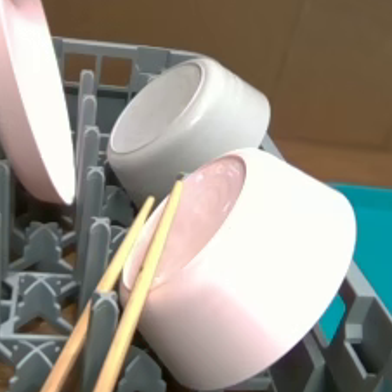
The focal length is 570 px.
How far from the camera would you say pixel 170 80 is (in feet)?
1.278

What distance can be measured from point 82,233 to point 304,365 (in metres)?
0.162

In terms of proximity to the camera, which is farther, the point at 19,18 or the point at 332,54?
the point at 332,54

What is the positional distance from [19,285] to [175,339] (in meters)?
0.139

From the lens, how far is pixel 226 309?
223 millimetres

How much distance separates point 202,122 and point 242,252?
13.4cm

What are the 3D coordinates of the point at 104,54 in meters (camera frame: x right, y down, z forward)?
(-0.080, -0.123, 0.484)

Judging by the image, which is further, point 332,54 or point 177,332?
point 332,54

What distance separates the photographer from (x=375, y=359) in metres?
0.236

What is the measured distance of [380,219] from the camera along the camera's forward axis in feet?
1.679

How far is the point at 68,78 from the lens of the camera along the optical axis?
496 mm

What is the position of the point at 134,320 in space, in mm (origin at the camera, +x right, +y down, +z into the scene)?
(-25, 50, 226)

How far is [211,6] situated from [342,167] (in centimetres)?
21.2

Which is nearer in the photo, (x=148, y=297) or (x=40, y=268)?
(x=148, y=297)

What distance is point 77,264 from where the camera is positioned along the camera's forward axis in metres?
0.344

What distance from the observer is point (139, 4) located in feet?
1.809

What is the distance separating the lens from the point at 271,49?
0.591 meters
